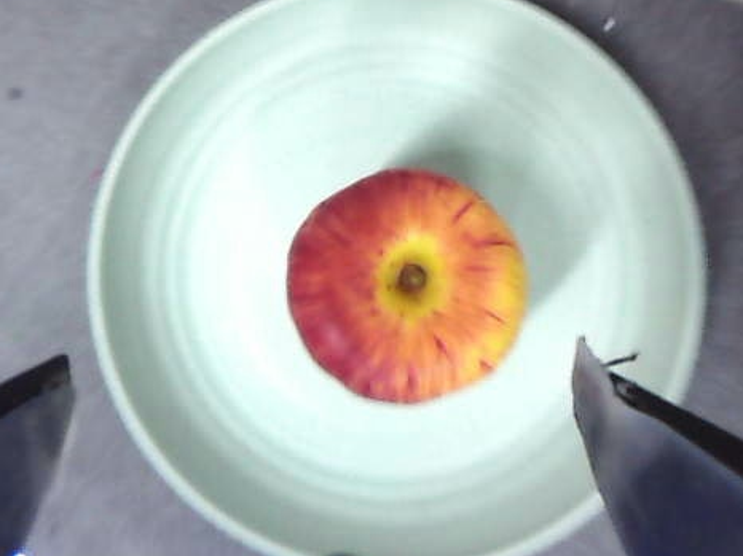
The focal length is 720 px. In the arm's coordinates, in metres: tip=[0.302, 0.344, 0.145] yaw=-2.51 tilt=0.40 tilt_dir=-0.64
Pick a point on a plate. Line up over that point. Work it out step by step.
Plate: pixel (222, 161)
Spot straight below the gripper: (356, 337)
Error right in the picture ≈ -0.054 m
Error up in the picture ≈ 0.055 m
Picture right, in the arm's axes = (cos(yaw), sin(yaw)) = (cos(-2.51), sin(-2.51)) = (-0.807, -0.590)
Picture up, in the arm's axes = (-sin(yaw), cos(yaw)) = (0.590, -0.807)
Move = error right × picture right + error up × picture up = -0.054 × (-0.807, -0.590) + 0.055 × (0.590, -0.807) = (0.076, -0.013) m
New position = tip + move = (0.302, 0.344) + (0.076, -0.013) = (0.378, 0.331) m
Length of the move = √(0.076² + (-0.013)²) = 0.077 m
Lined up before the move (within 0.02 m)? 0.077 ≥ 0.02, so no
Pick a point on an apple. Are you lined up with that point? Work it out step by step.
Apple: pixel (408, 284)
Spot straight below the gripper: (356, 337)
Error right in the picture ≈ 0.013 m
Error up in the picture ≈ 0.014 m
Picture right, in the arm's axes = (cos(yaw), sin(yaw)) = (cos(-2.51), sin(-2.51)) = (-0.807, -0.590)
Picture up, in the arm's axes = (-sin(yaw), cos(yaw)) = (0.590, -0.807)
Move = error right × picture right + error up × picture up = 0.013 × (-0.807, -0.590) + 0.014 × (0.590, -0.807) = (-0.002, -0.019) m
New position = tip + move = (0.302, 0.344) + (-0.002, -0.019) = (0.300, 0.325) m
Length of the move = √((-0.002)² + (-0.019)²) = 0.019 m
Lined up (within 0.02 m)? 0.019 < 0.02, so yes
